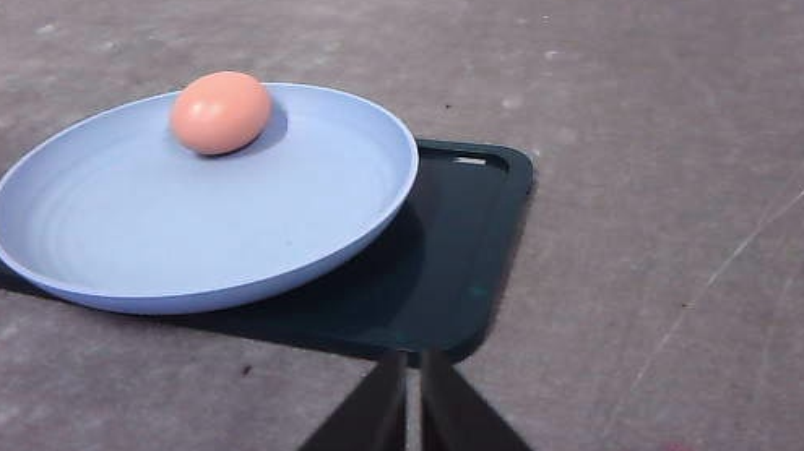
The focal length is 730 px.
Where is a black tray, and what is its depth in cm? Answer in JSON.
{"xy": [419, 292], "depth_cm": 31.2}
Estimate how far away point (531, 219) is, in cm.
36.1
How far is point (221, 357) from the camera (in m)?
0.292
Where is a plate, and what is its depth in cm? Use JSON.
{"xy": [124, 221], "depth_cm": 35.8}
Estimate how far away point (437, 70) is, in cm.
51.8
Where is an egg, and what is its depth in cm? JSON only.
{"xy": [221, 111], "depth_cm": 39.2}
